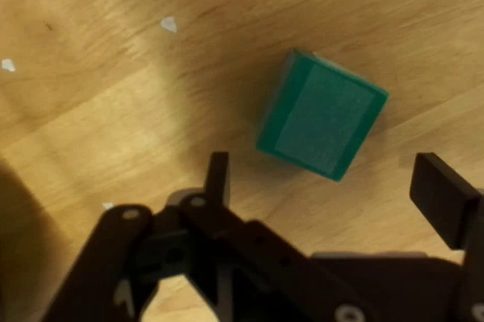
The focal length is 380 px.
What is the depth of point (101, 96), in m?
0.17
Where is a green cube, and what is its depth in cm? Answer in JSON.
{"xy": [323, 118], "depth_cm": 14.2}
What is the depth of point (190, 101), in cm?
17.0
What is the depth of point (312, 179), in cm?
18.3
